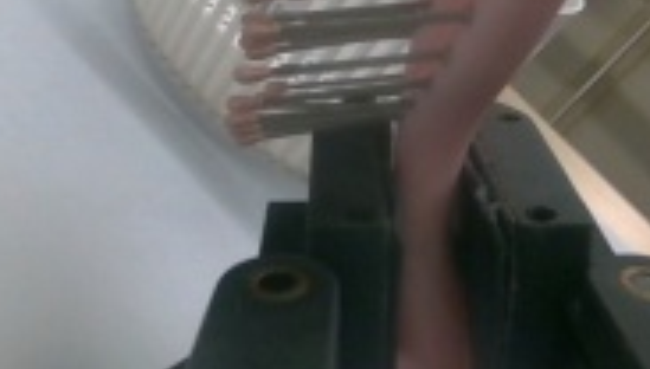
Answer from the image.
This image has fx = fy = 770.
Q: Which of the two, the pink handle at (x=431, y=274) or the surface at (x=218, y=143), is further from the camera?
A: the surface at (x=218, y=143)
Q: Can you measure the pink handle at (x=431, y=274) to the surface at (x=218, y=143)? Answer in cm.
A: about 19.5 centimeters
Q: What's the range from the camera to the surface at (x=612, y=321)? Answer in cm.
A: about 6.7 centimeters
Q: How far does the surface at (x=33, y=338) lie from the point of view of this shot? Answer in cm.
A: about 18.9 centimeters
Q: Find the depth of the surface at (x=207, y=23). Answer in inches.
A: about 10.4 inches
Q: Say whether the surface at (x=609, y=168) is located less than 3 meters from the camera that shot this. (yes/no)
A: yes
